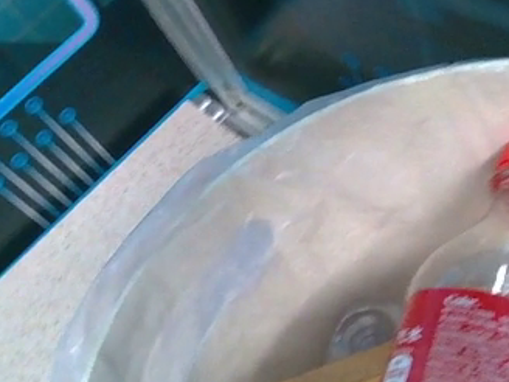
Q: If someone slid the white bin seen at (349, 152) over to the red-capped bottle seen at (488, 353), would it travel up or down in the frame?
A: down
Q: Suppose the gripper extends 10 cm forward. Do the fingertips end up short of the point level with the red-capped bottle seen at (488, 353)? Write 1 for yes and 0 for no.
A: 0
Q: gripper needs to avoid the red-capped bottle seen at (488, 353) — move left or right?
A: left
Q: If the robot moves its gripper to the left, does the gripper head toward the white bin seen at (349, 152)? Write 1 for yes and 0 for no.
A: 0
